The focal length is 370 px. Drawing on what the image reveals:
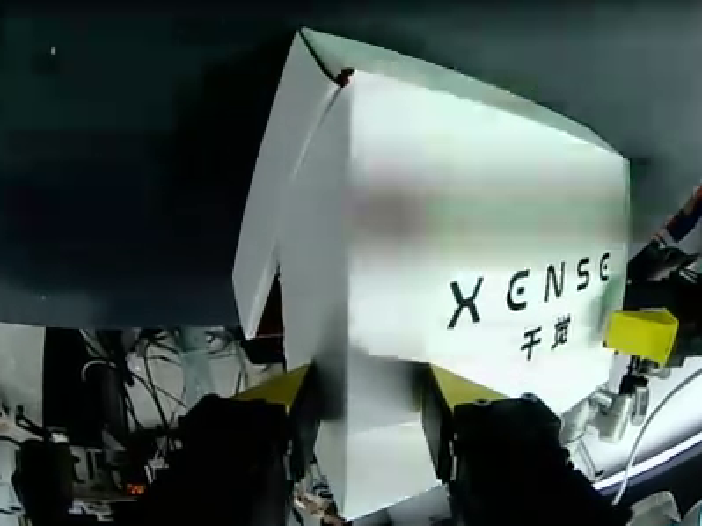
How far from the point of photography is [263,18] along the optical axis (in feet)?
0.330

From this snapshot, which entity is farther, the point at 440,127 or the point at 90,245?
the point at 90,245

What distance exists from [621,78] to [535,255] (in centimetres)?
13.8

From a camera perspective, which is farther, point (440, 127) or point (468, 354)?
point (468, 354)

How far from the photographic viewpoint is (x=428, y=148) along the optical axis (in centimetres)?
11.6

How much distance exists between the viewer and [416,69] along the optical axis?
119 millimetres

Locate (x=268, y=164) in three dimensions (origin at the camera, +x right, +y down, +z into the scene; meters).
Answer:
(-0.032, -0.038, 0.139)

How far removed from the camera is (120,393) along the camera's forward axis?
1.172 metres

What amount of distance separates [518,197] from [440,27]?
0.078 metres

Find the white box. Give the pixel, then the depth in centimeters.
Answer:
[474, 226], 13.3 centimeters

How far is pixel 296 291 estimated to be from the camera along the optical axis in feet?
0.448

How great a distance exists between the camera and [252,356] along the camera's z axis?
101.4 centimetres

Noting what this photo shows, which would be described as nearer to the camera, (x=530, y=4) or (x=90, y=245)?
(x=530, y=4)

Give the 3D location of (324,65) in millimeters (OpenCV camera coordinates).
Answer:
(-8, -58, 99)

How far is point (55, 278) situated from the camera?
15.8cm

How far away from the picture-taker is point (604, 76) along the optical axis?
16.1cm

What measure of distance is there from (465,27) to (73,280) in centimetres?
23.0

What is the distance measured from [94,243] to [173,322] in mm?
89
